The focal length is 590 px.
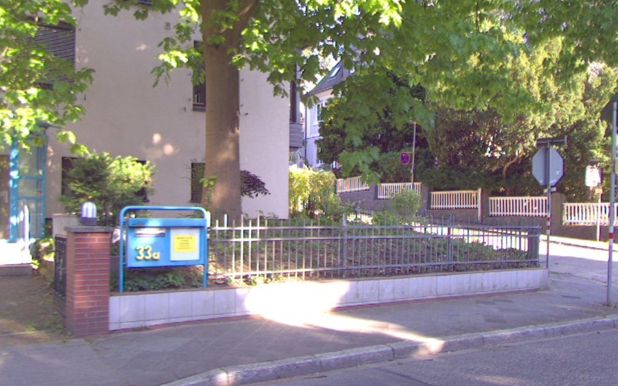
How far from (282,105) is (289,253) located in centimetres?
883

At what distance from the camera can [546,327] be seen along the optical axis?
314 inches

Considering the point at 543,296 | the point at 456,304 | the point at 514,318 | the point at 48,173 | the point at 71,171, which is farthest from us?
the point at 48,173

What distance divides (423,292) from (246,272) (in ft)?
10.4

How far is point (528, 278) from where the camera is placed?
36.5ft

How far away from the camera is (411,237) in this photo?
1176 centimetres

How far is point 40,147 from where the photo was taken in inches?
489

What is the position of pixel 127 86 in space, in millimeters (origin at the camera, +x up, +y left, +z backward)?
(2660, 4715, -14970)

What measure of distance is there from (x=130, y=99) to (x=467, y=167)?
17.0 m

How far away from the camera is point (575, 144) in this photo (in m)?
23.7

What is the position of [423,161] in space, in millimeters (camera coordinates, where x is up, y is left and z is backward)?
(1484, -5638, -29911)

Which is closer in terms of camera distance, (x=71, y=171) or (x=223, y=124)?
(x=71, y=171)

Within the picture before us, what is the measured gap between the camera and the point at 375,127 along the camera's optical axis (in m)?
32.0

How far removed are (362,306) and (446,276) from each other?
6.63 ft

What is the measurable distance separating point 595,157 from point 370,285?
17.4m

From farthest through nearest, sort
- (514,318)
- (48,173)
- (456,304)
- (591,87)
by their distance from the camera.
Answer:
(591,87) > (48,173) > (456,304) > (514,318)

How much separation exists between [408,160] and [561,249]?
12.8 meters

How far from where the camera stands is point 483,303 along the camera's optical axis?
357 inches

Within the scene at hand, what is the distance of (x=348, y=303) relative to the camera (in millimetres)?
8641

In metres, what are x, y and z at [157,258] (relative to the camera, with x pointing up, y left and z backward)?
(-0.78, 1.89, -7.14)

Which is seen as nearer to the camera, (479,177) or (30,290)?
(30,290)

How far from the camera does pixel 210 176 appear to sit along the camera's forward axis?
9927 millimetres
